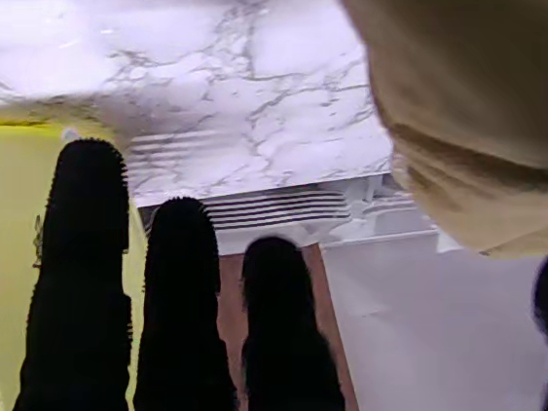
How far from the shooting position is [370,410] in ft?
1.85

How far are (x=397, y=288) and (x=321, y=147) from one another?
0.863 ft

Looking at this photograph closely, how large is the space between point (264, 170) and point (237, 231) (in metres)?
0.12

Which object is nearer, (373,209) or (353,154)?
(353,154)

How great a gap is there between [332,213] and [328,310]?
0.10 m

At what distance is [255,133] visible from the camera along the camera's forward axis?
33.8 cm

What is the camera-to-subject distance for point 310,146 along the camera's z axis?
409 mm

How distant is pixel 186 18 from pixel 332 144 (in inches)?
9.91

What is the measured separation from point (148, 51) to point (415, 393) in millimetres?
509

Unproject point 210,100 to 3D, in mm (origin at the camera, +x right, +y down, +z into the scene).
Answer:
(-32, -53, 264)

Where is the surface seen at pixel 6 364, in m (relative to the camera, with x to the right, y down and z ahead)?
(-0.099, 0.059, 0.185)

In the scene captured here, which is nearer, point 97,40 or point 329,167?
point 97,40

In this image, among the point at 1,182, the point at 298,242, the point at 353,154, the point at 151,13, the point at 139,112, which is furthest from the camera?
the point at 298,242

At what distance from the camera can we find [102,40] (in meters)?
0.18

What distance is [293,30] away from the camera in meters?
0.21

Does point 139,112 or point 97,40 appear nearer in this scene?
point 97,40

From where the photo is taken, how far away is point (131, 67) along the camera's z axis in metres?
0.20

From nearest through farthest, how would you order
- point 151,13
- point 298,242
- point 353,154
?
point 151,13 < point 353,154 < point 298,242

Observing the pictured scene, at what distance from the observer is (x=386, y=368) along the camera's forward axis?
1.929 ft

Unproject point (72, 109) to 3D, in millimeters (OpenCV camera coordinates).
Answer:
(-91, -43, 228)

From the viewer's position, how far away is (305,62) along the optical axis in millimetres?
247

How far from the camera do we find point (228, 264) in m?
0.54

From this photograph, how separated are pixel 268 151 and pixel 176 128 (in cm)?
11.2
